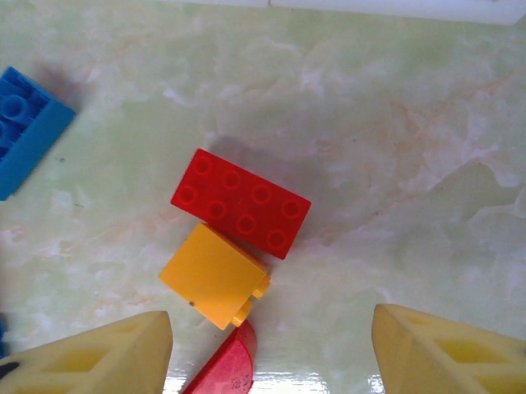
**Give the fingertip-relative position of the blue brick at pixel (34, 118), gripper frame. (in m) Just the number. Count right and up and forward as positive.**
(-0.126, 0.040, 0.102)

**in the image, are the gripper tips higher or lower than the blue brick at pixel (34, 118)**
lower

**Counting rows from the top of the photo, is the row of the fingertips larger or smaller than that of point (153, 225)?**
larger

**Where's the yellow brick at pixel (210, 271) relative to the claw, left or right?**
left

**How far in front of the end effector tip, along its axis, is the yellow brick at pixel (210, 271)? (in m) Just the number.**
0.047

